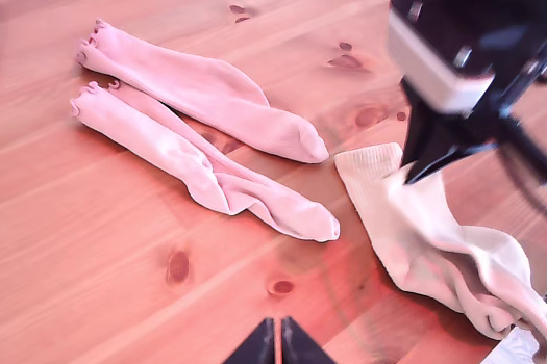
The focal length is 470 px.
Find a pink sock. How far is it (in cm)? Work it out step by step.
Pixel: (152, 131)
Edges: (82, 91), (318, 240)
Size in pixels = √((318 - 82)² + (240 - 91)²) = 279 px
Physical size ≈ 23.4 cm
Distance = focal length × physical size / size in pixels = 470 × 23.4 / 279 = 39.4 cm
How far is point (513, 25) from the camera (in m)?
0.27
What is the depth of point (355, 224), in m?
0.42
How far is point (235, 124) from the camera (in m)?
0.44
